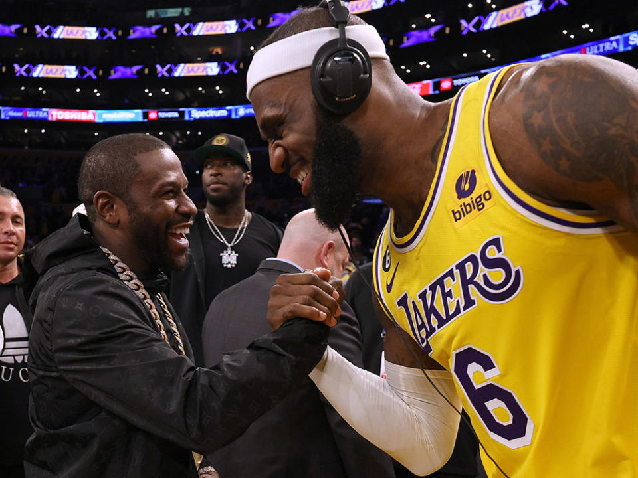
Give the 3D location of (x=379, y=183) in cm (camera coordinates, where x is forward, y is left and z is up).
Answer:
(166, -16, 14)

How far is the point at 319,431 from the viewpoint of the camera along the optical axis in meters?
2.43

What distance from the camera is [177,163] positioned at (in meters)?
2.11

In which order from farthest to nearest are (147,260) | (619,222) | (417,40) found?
(417,40) → (147,260) → (619,222)

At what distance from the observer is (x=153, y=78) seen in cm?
2703

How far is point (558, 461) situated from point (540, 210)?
1.82 feet

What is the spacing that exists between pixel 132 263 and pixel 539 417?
130 cm

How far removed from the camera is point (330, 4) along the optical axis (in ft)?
5.46

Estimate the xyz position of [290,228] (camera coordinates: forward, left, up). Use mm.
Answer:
(2695, 122, 46)

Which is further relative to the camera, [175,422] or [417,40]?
[417,40]

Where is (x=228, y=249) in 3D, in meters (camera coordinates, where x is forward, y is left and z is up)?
(4.34, 0.61, -0.07)

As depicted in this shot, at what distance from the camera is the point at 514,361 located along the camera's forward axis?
4.59 ft

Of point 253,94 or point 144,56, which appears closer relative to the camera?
point 253,94

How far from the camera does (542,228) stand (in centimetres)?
129

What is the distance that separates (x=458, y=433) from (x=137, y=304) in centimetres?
201

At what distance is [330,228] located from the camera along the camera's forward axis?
1780 mm

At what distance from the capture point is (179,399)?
1609 millimetres

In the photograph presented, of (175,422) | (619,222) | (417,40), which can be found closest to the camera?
(619,222)

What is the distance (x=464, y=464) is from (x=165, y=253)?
6.62 feet

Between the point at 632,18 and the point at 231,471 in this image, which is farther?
the point at 632,18

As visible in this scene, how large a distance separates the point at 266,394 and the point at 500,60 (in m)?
21.4

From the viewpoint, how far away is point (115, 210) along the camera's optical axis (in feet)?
6.52

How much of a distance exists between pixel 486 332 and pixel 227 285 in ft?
9.89
